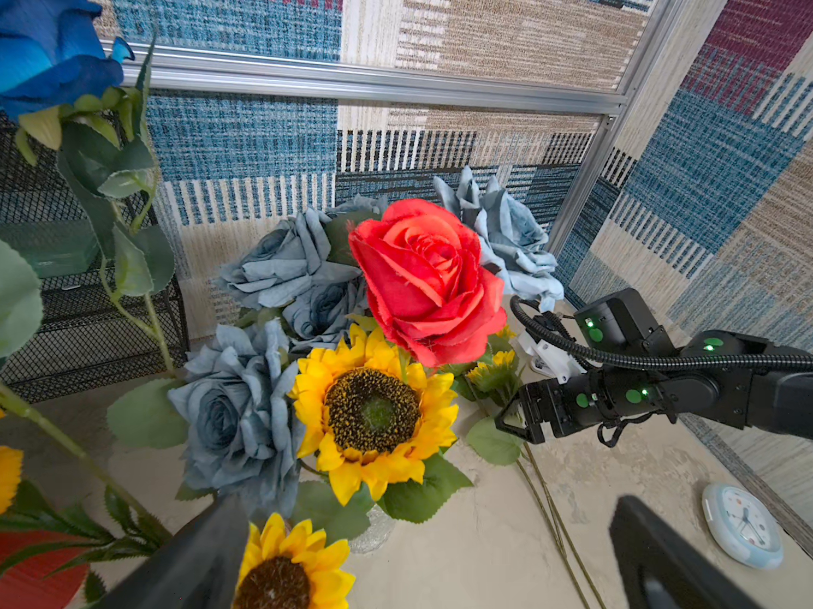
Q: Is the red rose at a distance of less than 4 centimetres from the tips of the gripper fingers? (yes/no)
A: no
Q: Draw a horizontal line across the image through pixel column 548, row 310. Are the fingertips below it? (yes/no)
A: yes
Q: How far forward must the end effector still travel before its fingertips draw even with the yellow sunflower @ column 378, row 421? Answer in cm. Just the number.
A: 9
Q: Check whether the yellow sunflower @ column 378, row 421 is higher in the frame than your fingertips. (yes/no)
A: yes
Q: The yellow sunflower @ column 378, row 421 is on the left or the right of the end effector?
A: left
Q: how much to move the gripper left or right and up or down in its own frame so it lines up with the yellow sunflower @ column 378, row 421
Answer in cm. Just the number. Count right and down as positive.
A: [-3, 5]
